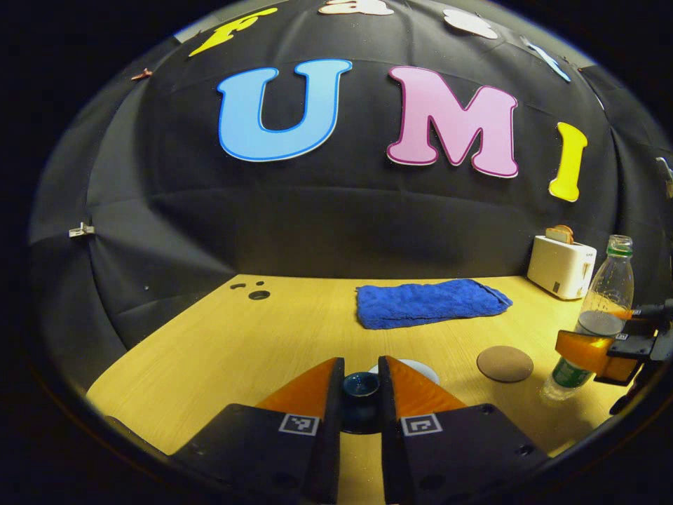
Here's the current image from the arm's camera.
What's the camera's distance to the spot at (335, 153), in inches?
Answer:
6.0 inches
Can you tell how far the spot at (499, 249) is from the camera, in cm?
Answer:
17.7 centimeters
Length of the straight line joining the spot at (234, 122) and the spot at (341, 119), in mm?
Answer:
89 millimeters
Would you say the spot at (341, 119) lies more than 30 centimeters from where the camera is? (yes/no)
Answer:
No
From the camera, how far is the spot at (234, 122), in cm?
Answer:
14.2 centimeters
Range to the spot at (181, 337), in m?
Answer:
0.116 meters
